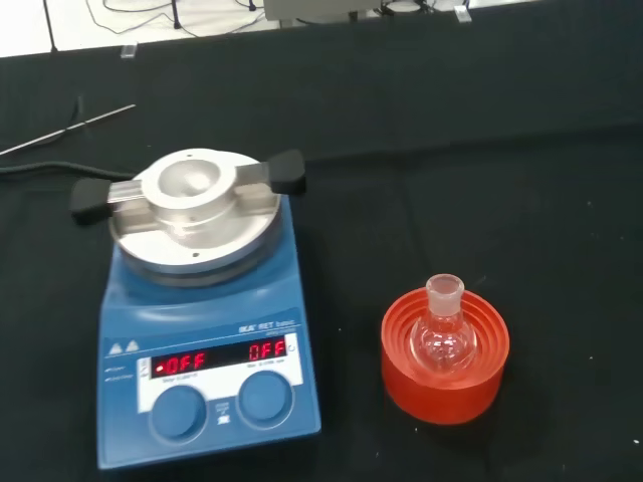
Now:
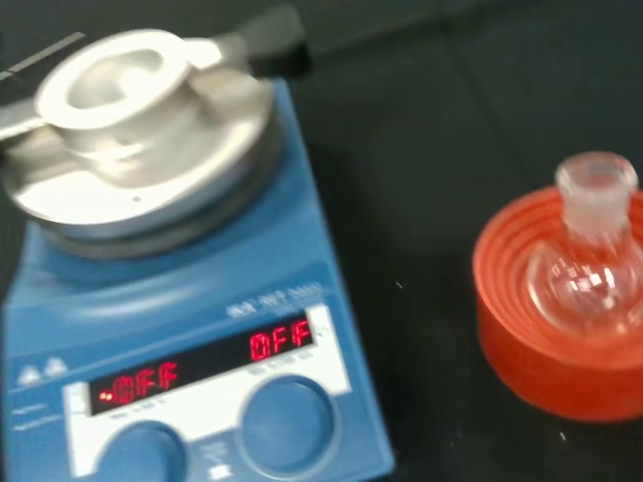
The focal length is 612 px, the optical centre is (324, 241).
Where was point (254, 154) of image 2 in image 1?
[266, 236]
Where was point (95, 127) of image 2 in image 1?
[176, 208]
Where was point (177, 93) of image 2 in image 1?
[226, 195]
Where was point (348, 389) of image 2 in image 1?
[301, 382]
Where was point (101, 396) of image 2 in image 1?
[159, 367]
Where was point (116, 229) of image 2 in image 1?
[179, 271]
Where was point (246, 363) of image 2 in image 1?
[246, 360]
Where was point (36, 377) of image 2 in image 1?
[120, 351]
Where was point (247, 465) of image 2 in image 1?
[240, 416]
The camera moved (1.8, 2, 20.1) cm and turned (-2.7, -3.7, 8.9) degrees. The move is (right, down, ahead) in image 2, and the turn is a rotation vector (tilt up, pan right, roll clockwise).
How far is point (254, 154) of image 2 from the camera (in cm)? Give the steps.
Match in image 1: (266, 236)
Lens distortion: small
Without the rotation = (266, 236) rotated by (2.7, 3.7, -8.9) degrees = (303, 213)
Disparity in y = 213 − 154 = 59 px
Pixels from centre = 213 − 241 = -28 px
Depth = (focal length × move down − pixels from centre × move ahead) ÷ disparity = (612 × 2 − (-28) × 20.1) ÷ 59 = (1224 − (-562.8)) ÷ 59 = 1786.8 ÷ 59 = 30.3 cm
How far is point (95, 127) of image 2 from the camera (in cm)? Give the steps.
Match in image 1: (176, 208)
Lens distortion: small
Without the rotation = (176, 208) rotated by (2.7, 3.7, -8.9) degrees = (211, 200)
Disparity in x = 211 − 95 = 116 px
Pixels from centre = 211 − 324 = -113 px
Depth = (focal length × move right − pixels from centre × move ahead) ÷ disparity = (612 × 1.8 − (-113) × 20.1) ÷ 116 = (1101.6 − (-2271.3)) ÷ 116 = 3372.9 ÷ 116 = 29.1 cm
